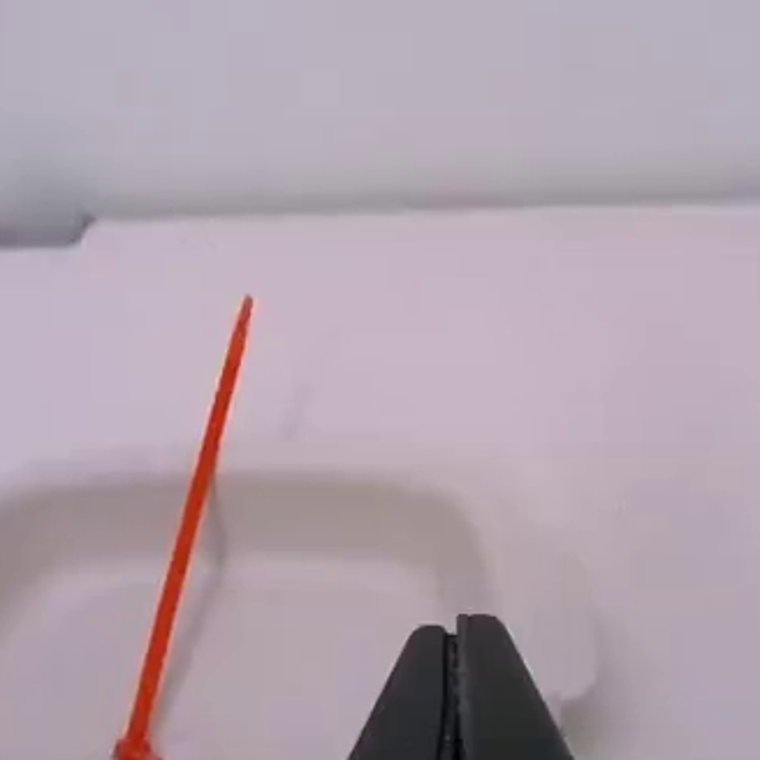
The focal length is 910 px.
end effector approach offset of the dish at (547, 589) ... 15 centimetres.
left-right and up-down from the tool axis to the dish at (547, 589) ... 3 centimetres to the right / 12 centimetres down.
